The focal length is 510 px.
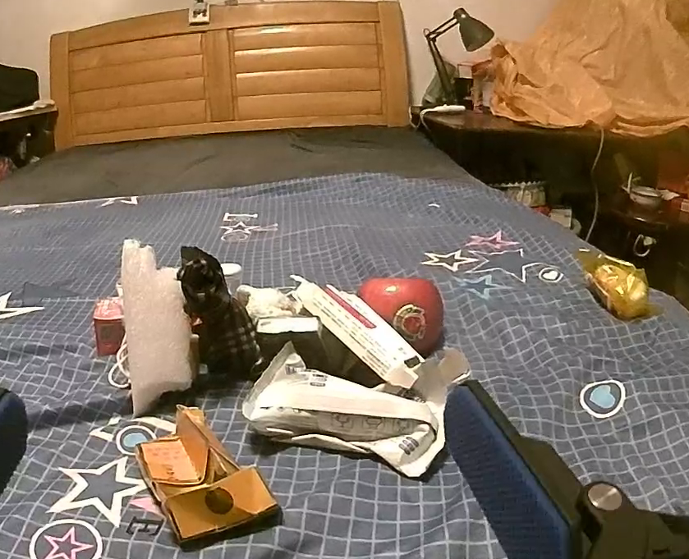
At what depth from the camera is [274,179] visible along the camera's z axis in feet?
3.887

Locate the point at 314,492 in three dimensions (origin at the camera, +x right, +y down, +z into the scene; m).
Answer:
(-0.013, 0.124, 0.275)

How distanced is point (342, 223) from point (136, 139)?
4.834ft

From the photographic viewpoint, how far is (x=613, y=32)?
4.950ft

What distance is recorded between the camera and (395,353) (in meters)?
0.335

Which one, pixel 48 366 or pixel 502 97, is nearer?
pixel 48 366

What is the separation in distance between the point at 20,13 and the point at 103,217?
162.7 cm

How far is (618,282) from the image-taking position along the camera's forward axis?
468mm

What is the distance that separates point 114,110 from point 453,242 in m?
1.724

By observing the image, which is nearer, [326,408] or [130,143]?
[326,408]

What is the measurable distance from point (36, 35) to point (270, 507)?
7.627 ft

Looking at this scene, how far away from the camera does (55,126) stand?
72.46 inches

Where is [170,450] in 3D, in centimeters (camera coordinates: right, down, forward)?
(-10.8, 11.2, 29.7)

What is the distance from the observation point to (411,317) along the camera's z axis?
414 millimetres

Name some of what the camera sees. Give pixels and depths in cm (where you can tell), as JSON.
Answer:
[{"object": "wooden headboard", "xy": [229, 68], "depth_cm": 187.0}, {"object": "torn brown cardboard box", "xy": [205, 483]}, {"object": "crumpled white wrapper", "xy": [337, 422], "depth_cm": 31.6}]

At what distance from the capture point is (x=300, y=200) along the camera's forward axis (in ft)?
3.132

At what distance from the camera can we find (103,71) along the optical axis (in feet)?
5.948
